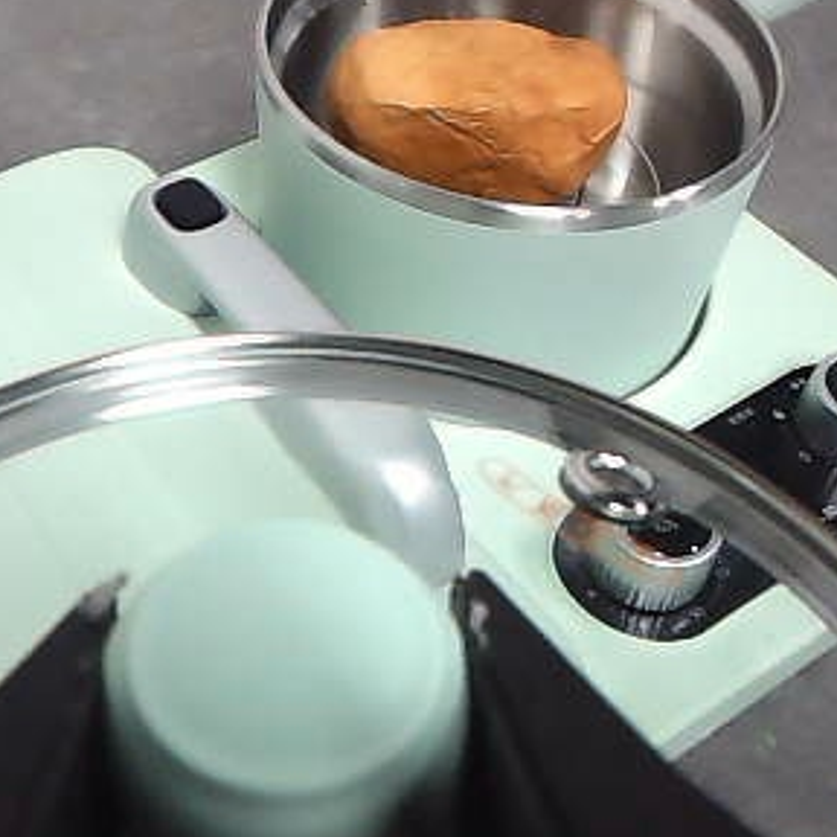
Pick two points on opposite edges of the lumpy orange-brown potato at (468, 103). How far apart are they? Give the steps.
Physical size ≈ 8.8 cm
Endpoints: (330, 76), (618, 133)
Apparent size = √((618 - 330)² + (133 - 76)²) = 294 px
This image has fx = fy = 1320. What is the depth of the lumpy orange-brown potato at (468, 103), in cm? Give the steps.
Distance = focal length × physical size / apparent size = 1320 × 8.8 / 294 = 39.5 cm
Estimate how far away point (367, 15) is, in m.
0.44
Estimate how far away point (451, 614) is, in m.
0.11
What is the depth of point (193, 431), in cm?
36.0
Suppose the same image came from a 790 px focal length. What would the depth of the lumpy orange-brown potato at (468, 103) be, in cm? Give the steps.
Distance = focal length × physical size / apparent size = 790 × 8.8 / 294 = 23.6 cm
